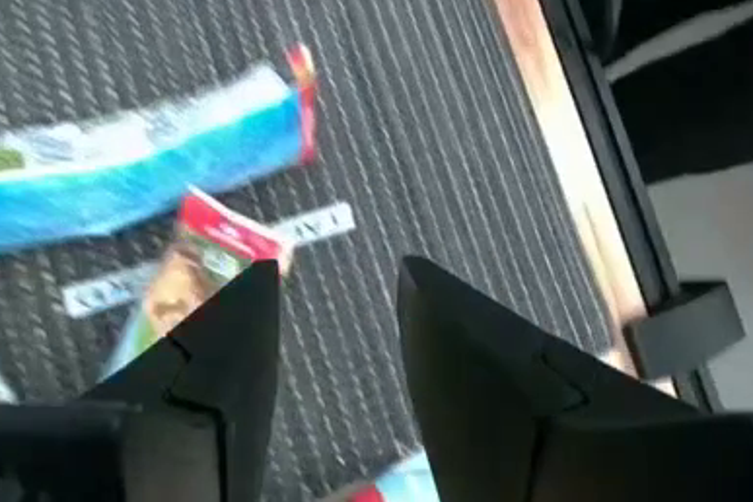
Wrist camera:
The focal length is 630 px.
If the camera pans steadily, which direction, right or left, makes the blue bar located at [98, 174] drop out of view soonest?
Right

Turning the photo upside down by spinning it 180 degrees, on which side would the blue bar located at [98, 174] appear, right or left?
Right

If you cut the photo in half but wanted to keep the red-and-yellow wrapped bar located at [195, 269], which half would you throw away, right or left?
Right

